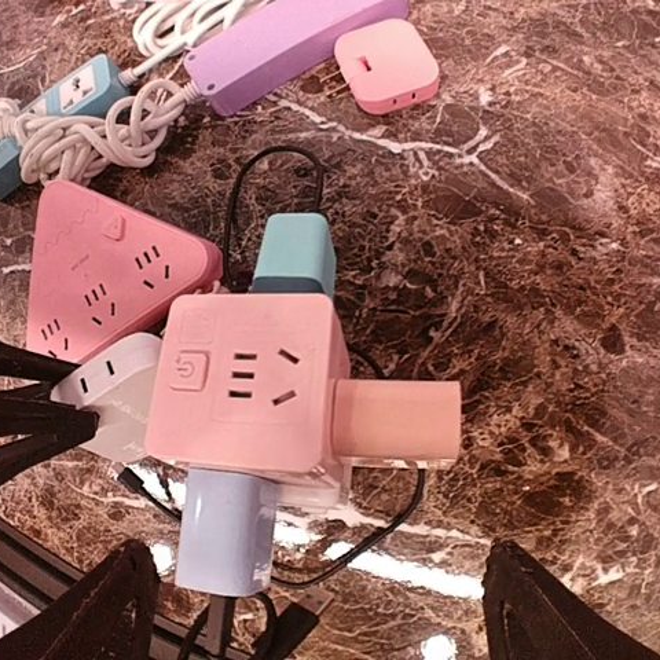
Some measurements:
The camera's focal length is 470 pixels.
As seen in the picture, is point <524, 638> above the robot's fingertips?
no
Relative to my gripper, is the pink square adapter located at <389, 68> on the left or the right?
right
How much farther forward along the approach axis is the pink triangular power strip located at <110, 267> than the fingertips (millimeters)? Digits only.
188
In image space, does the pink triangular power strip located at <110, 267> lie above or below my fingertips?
above
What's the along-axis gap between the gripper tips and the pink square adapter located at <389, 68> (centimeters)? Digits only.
24.6
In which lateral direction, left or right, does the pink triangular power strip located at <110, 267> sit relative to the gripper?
left
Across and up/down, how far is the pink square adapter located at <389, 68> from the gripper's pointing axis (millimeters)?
42 right / 123 up
